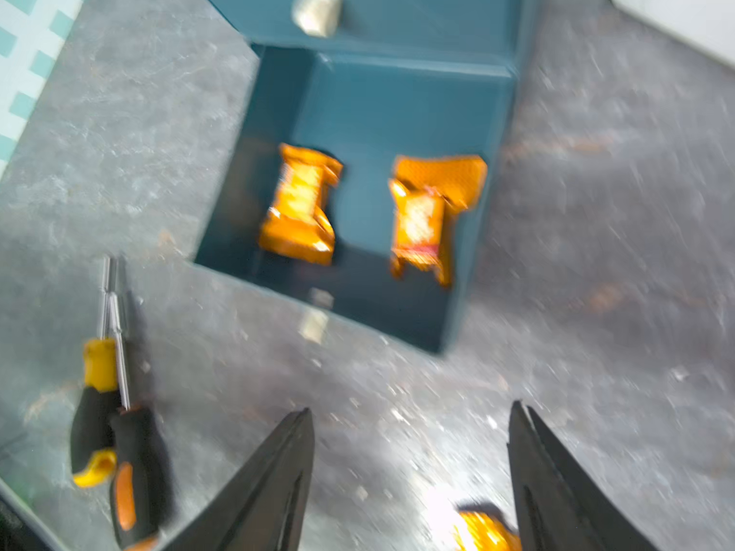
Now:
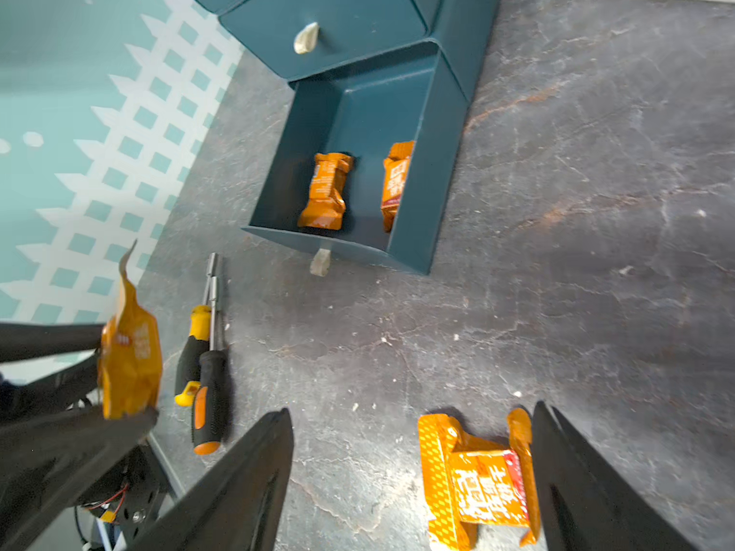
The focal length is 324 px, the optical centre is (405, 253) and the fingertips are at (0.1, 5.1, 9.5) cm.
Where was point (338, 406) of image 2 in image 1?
[338, 491]
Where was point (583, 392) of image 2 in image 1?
[635, 498]
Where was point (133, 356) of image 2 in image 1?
out of view
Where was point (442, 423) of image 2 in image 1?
[484, 526]
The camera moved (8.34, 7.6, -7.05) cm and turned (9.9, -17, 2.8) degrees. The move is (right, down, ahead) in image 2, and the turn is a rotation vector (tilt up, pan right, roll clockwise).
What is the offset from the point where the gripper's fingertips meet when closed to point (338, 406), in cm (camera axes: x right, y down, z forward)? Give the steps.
Same point in image 1: (338, 491)
Lens distortion: small
Without the rotation = (338, 491) rotated by (-9.9, 17, -2.8) degrees = (447, 588)
Parallax in y = 588 - 406 = 182 px
Pixels from centre = 588 - 253 = 335 px
Depth = (focal length × move down - pixels from centre × move ahead) / parallax = (324 × 7.6 - 335 × (-7.05)) / 182 = (2462.4 - (-2361.75)) / 182 = 4824.15 / 182 = 26.5 cm
Right of the camera ≈ -5.5 cm
Down from the camera ≈ 11.7 cm
From the fingertips = (right, down, depth) - fingertips = (-5.5, 11.7, 26.5) - (0.1, 5.1, 9.5) = (-5.6, 6.6, 17.0) cm
Between the fingers? no
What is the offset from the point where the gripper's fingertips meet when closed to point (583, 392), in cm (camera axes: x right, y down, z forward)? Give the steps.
Same point in image 1: (635, 498)
Lens distortion: small
Without the rotation = (635, 498) rotated by (-9.9, 17, -2.8) degrees = (935, 711)
Parallax in x = 935 - 583 = 352 px
Pixels from centre = 935 - 405 = 530 px
Depth = (focal length × move right - pixels from centre × move ahead) / parallax = (324 × 8.34 - 530 × (-7.05)) / 352 = (2702.16 - (-3736.5)) / 352 = 6438.66 / 352 = 18.3 cm
Right of the camera ≈ 10.1 cm
Down from the camera ≈ 7.4 cm
From the fingertips = (right, down, depth) - fingertips = (10.1, 7.4, 18.3) - (0.1, 5.1, 9.5) = (10.0, 2.3, 8.8) cm
Between the fingers? no
